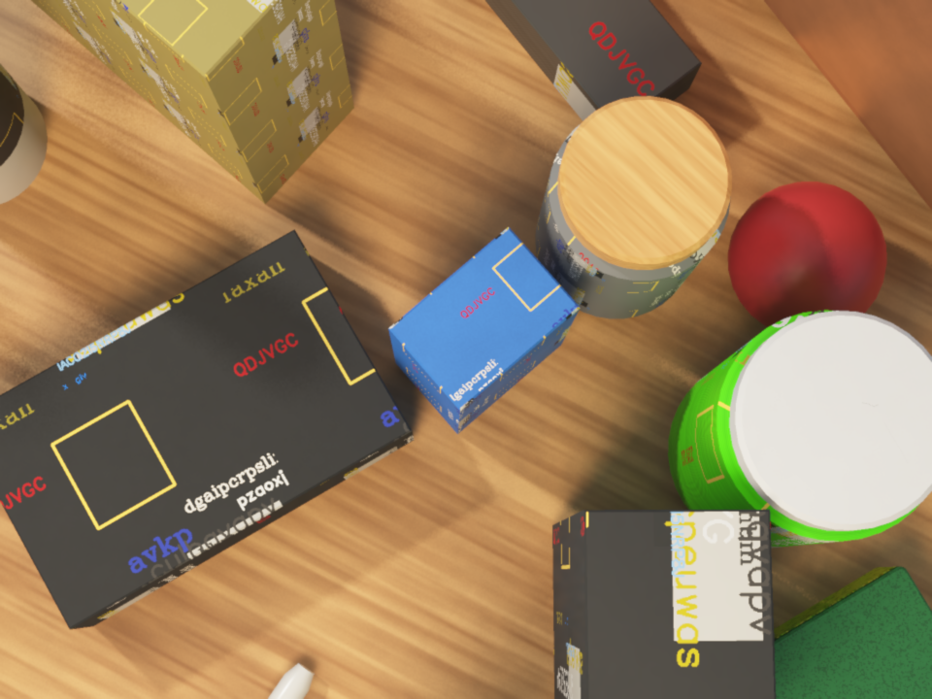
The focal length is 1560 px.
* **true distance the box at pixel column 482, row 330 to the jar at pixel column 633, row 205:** 2.9 in.
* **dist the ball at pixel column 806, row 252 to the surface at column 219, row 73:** 9.9 in.
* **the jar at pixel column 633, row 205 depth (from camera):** 23.0 in.
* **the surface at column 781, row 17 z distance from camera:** 28.0 in.
